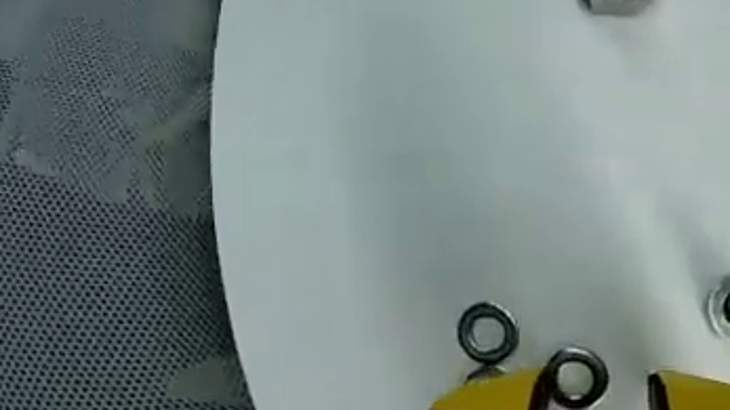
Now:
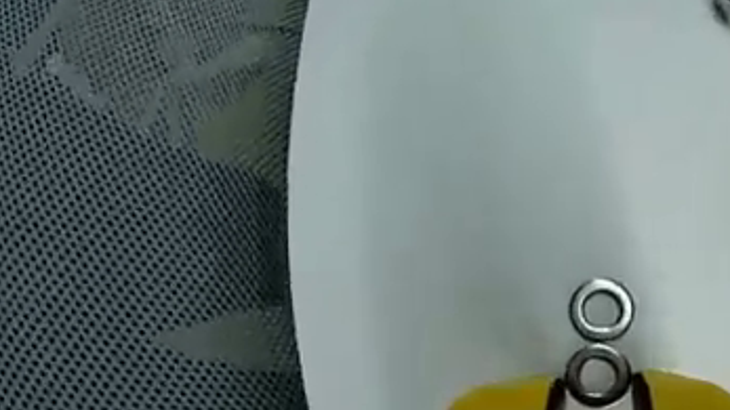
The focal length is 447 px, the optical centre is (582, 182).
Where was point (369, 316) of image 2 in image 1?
[300, 353]
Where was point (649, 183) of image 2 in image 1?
[519, 191]
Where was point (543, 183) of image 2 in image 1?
[422, 207]
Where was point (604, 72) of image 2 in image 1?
[469, 85]
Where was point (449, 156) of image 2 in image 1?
[340, 195]
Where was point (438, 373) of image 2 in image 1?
[363, 396]
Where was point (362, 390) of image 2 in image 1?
out of view
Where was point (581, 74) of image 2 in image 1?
[448, 92]
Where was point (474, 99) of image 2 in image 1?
[355, 136]
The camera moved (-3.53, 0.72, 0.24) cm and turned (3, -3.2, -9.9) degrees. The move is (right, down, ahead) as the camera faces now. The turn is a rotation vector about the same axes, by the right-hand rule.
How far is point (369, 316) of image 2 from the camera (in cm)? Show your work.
In image 1: (300, 353)
Lens distortion: too large to triangulate
Depth ≈ 13.2 cm
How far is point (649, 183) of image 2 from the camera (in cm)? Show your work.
In image 1: (519, 191)
Lens distortion: small
With the camera's turn undone = (519, 191) rotated by (-3, 3.2, 9.9) degrees = (541, 205)
Disparity in x = 541 − 649 = -108 px
Pixels from centre = 541 − 582 = -41 px
Depth = (focal length × move right − pixels from centre × move ahead) / disparity = (447 × (-3.53) − (-41) × 0.24) / (-108) = (-1577.91 − (-9.84)) / (-108) = -1568.07 / (-108) = 14.5 cm
